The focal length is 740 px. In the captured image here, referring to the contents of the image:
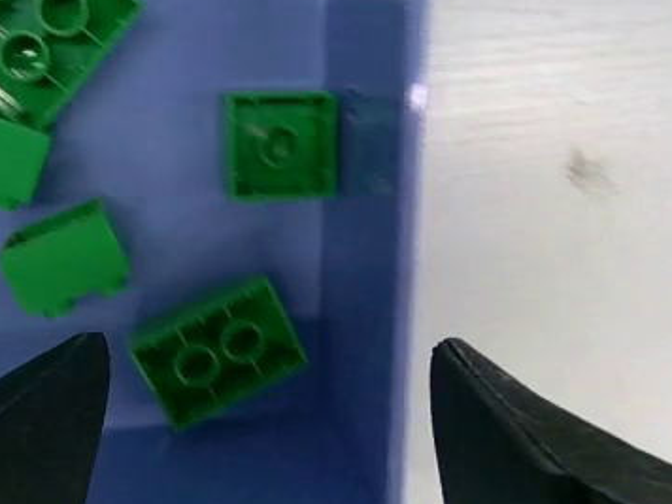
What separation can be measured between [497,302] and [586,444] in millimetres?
186

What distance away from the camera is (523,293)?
0.277 metres

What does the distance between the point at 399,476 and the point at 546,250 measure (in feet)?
0.385

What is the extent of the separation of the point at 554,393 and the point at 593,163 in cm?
8.9

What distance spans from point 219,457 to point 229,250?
0.216ft

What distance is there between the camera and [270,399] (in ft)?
0.837

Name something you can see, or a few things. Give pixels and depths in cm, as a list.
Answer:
- medium-blue tray (365,278): 20.7 cm

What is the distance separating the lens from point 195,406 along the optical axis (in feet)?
0.743

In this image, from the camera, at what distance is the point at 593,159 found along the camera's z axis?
272mm

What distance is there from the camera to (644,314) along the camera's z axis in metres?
0.294

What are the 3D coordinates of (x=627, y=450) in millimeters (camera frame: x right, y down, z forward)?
(36, 24, 92)

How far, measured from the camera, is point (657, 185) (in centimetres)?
28.2

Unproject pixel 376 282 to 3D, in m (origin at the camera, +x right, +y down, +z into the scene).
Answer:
(0.011, 0.008, 0.198)

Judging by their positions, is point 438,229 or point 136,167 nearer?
point 136,167

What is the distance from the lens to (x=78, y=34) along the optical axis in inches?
7.67

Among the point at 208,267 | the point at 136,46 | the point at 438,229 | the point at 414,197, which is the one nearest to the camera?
the point at 414,197

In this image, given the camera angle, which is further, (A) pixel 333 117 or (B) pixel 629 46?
(B) pixel 629 46

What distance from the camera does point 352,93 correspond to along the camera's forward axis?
211mm
